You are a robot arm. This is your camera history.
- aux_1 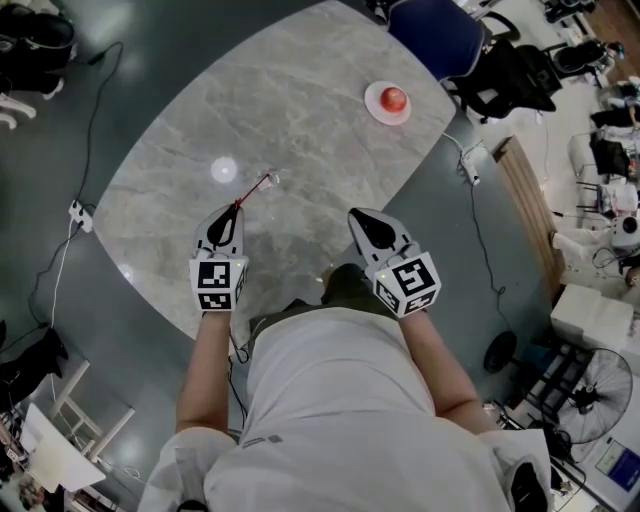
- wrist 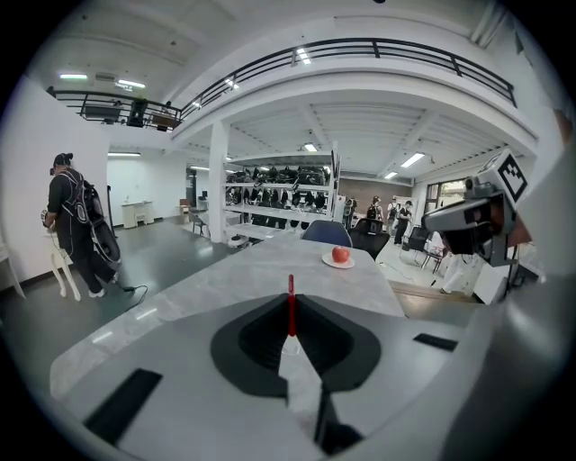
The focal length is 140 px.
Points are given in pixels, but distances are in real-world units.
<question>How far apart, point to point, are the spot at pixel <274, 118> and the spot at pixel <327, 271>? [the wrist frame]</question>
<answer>3.07 m</answer>
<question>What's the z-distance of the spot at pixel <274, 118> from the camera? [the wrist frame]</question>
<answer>2.31 m</answer>
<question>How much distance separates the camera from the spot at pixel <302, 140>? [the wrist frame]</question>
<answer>3.31 m</answer>
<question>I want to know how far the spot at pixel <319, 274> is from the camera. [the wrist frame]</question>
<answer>0.51 m</answer>
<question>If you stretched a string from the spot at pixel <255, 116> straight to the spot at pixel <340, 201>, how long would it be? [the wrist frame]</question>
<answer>4.51 m</answer>
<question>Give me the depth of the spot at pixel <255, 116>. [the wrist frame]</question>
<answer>2.24 m</answer>
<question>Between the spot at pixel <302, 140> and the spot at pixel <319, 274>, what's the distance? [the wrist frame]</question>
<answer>3.82 m</answer>
